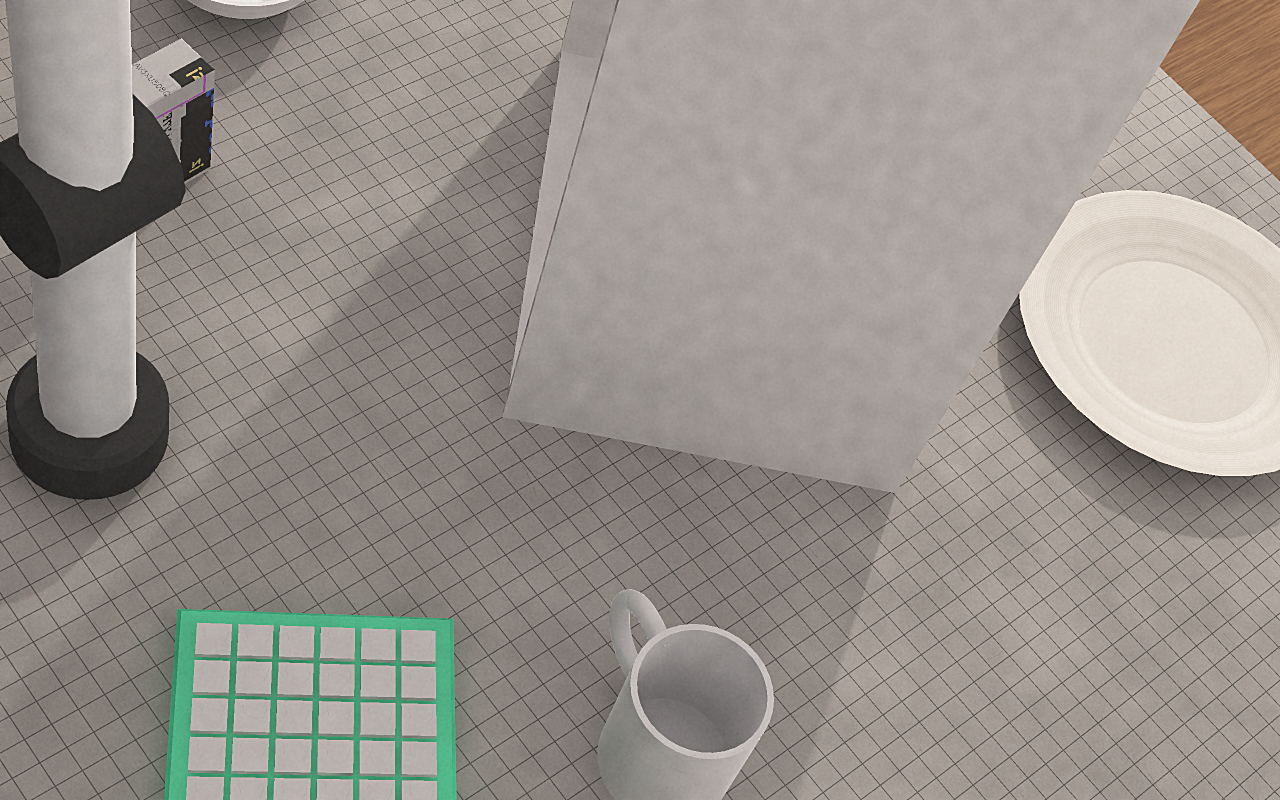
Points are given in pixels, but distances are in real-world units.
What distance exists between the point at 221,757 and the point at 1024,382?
50.2 centimetres

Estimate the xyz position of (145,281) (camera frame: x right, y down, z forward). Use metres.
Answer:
(-0.260, -0.062, 1.030)

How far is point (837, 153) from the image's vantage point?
0.841 m

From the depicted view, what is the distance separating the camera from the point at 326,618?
36.59 inches

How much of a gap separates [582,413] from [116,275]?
273 mm

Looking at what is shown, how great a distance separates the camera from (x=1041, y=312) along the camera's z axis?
1.130m

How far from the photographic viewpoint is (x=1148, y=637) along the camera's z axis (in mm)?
1038

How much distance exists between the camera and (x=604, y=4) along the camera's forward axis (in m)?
1.138

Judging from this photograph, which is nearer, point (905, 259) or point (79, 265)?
point (79, 265)

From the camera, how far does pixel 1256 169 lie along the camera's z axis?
1.254 m

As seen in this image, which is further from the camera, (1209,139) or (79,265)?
(1209,139)

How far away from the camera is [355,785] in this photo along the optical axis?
0.887 meters

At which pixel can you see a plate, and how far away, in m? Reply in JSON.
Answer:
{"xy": [1164, 329], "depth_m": 1.156}

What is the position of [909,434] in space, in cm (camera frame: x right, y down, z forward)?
(13.9, 1.8, 100.9)

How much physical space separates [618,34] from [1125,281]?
486mm

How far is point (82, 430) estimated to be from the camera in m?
0.926

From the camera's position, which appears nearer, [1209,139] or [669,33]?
[669,33]

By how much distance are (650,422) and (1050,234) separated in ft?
0.811
